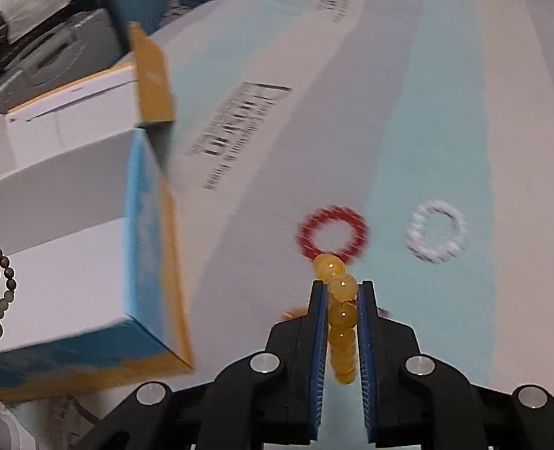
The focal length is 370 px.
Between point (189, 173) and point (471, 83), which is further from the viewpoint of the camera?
point (471, 83)

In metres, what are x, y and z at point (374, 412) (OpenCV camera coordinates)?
(0.018, 0.038, 0.065)

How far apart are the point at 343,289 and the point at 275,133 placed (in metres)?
0.436

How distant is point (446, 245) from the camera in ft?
1.150

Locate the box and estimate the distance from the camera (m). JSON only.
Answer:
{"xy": [58, 227], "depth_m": 0.445}

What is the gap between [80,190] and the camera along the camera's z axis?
1.362ft

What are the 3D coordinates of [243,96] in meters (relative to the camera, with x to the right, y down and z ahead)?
(-0.064, -0.219, 0.606)

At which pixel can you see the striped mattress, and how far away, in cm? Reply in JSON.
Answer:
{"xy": [514, 114], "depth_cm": 47.1}

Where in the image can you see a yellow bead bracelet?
(342, 322)

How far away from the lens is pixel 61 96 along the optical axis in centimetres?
55.0

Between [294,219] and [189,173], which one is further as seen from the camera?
[189,173]

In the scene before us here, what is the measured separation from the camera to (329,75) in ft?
1.995

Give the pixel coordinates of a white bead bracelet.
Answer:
[437,231]

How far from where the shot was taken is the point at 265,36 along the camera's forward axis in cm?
76.3

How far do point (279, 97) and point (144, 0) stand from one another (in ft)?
2.357

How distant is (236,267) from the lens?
1.264 feet

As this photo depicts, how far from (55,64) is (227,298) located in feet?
2.650

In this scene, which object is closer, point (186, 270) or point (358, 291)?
point (358, 291)

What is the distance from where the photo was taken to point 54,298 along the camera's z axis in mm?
395

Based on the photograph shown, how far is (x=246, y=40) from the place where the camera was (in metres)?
0.764

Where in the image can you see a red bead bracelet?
(333, 233)

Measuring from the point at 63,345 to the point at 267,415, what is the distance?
0.803 feet
